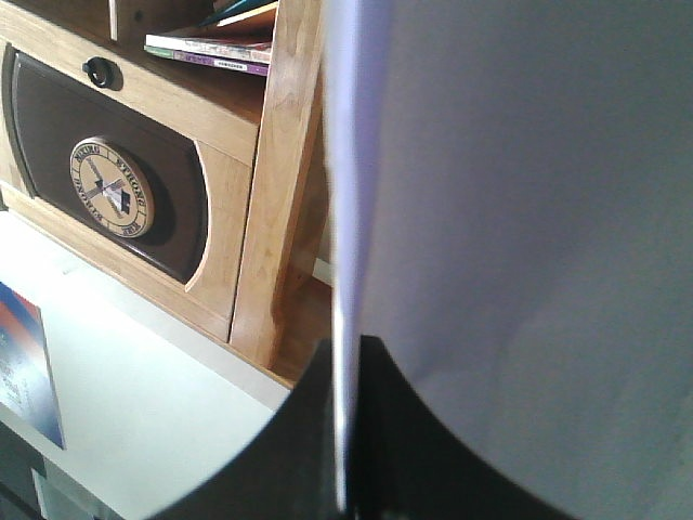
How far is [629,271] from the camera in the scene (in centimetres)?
23.0

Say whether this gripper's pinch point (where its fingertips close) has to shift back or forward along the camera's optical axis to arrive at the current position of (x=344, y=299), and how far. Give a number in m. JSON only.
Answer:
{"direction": "back", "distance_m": 0.022}

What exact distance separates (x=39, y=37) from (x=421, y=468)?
2.407 ft

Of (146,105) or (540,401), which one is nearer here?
(540,401)

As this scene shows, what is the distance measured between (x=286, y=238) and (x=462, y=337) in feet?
1.41

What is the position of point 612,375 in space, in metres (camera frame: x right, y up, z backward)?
(0.123, -0.060, -0.249)

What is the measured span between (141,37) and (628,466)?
0.64 m

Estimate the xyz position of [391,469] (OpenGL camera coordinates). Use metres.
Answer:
(0.006, -0.030, -0.071)

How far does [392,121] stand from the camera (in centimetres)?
24.6

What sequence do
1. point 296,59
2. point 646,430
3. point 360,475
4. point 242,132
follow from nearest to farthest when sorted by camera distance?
point 360,475 < point 646,430 < point 296,59 < point 242,132

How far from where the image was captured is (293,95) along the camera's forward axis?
50.6 cm

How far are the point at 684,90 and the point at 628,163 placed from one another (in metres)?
0.03

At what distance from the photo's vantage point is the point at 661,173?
0.747 ft

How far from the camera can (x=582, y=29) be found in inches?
8.87

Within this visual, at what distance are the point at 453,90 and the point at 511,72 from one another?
1.32 inches

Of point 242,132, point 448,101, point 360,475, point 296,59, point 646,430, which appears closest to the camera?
point 360,475

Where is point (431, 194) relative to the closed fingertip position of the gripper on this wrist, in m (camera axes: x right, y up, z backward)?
(0.036, 0.051, -0.104)

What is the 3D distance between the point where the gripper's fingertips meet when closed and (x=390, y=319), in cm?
12.3

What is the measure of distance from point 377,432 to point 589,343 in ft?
0.58

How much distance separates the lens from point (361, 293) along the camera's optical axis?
0.721 ft

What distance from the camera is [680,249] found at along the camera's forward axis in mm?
238

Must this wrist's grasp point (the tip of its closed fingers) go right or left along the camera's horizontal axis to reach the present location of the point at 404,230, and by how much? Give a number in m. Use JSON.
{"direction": "right", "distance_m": 0.026}

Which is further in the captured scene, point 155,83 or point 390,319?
point 155,83

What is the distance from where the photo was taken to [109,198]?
0.74 m

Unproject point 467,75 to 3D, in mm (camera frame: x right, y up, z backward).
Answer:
(47, 66, -208)

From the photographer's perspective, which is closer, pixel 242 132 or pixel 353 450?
pixel 353 450

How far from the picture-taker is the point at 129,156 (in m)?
0.67
